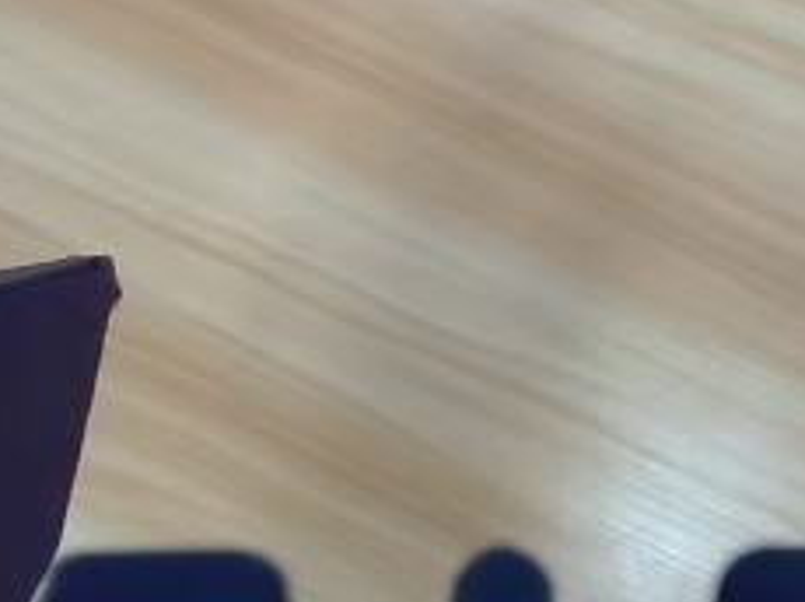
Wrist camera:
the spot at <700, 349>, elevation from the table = 0 in
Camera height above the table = 15 in
